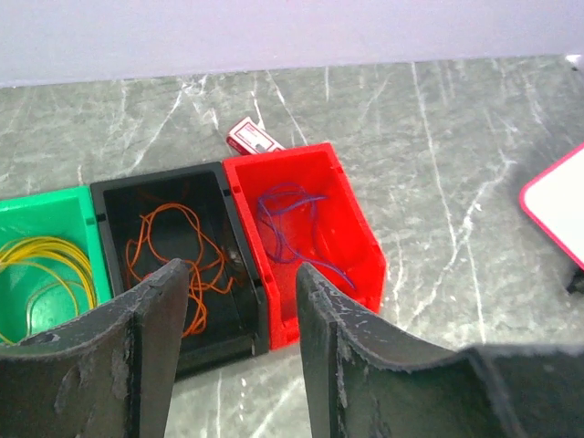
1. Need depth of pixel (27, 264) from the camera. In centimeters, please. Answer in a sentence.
Measured from the camera, pixel (27, 264) is 33.2 centimeters away.
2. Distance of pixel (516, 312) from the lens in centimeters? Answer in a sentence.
The z-distance from the camera to pixel (516, 312) is 49.2 centimeters.
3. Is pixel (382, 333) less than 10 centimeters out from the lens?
yes
